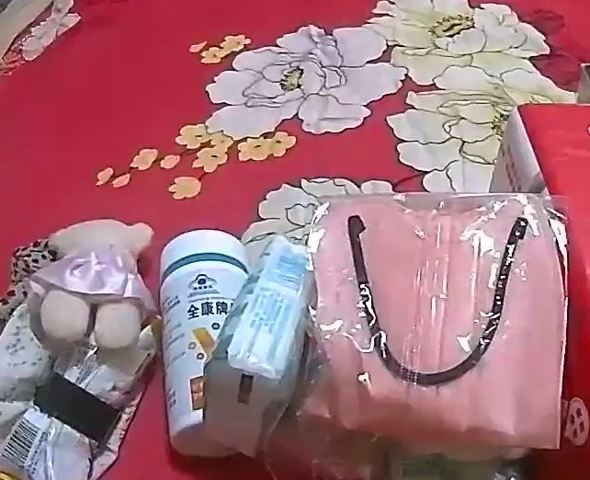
Q: Quick check: how far is the point at [430, 188] from the point at [476, 300]? I need it in inches. Round it.
A: 6 inches
Q: From the camera's point of view, which is nearer: the point at [430, 188] or the point at [214, 422]?
A: The point at [214, 422]
Q: what is distance between the point at [214, 422] and the point at [88, 353]
I need it in inches. Round it.
A: 4 inches
Q: In this picture, how far from the camera is the point at [17, 141]? I need it in inches. Round it.
A: 19 inches
Q: Which is the closer of the two, the point at [142, 471] or the point at [76, 210]?
A: The point at [142, 471]
Q: Find the depth of the point at [88, 353]. I need it in inches. Round it.
A: 10 inches
